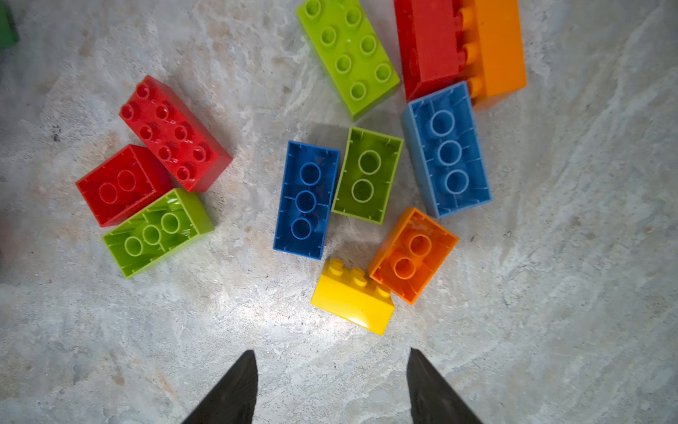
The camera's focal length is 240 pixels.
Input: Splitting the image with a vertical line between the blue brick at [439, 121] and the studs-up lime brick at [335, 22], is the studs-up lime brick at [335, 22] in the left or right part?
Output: left
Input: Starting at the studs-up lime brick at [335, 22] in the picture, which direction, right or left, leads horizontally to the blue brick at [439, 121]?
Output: right
